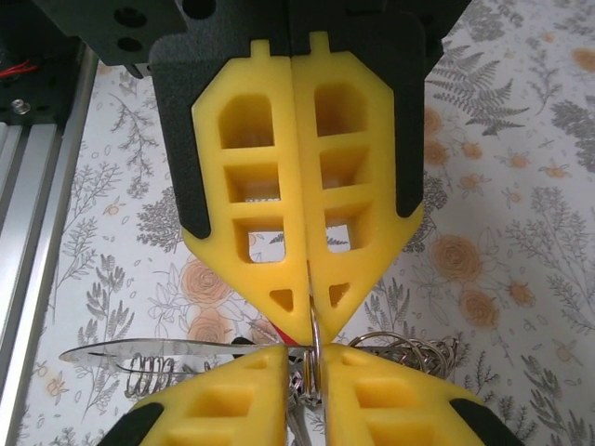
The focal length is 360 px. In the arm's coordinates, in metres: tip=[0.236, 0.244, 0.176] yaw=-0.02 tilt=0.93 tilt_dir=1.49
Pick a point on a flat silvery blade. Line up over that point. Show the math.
Flat silvery blade: pixel (139, 350)
Where the gripper would land: (283, 395)
Gap right in the image ≈ -0.097 m
Gap up in the image ≈ 0.028 m
Image right, in the arm's axes = (cos(yaw), sin(yaw)) = (cos(-0.02), sin(-0.02)) = (1.000, -0.020)
Image up, in the arm's axes = (-sin(yaw), cos(yaw)) = (0.020, 1.000)
Move = gap right · image right + gap up · image up = -0.097 · (1.000, -0.020) + 0.028 · (0.020, 1.000) = (-0.096, 0.030) m
Goal = tip + move = (0.236, 0.244) + (-0.096, 0.030) = (0.140, 0.274) m
Distance to move = √((-0.096)² + 0.030²) = 0.101 m
Already lined up (within 0.02 m)? 0.101 ≥ 0.02, so no
